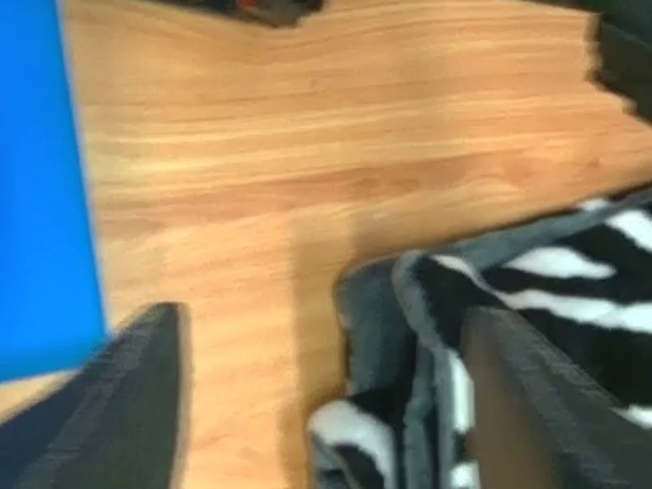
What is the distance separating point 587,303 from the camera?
48.8 centimetres

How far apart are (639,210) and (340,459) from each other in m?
0.197

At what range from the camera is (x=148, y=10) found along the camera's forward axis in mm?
426

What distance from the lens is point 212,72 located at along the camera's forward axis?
439mm

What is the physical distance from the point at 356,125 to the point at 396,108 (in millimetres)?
23

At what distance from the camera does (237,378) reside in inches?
17.37

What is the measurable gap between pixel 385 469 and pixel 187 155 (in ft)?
0.490

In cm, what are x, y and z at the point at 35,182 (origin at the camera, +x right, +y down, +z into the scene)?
(-10.8, -2.3, 40.1)

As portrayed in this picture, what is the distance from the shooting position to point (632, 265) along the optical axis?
0.511 m

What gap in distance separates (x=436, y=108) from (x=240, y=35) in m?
0.103

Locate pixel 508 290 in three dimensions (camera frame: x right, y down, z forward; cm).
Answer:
(8.0, 2.0, 47.6)

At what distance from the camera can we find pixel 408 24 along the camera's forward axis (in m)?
0.489

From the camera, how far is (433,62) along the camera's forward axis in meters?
0.496

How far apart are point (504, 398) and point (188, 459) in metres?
0.327

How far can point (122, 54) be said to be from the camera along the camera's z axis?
420 mm

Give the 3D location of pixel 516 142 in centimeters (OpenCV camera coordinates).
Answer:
(9.2, -5.0, 51.9)

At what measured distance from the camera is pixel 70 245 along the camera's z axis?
407mm

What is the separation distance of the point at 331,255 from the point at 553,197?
12.9 centimetres
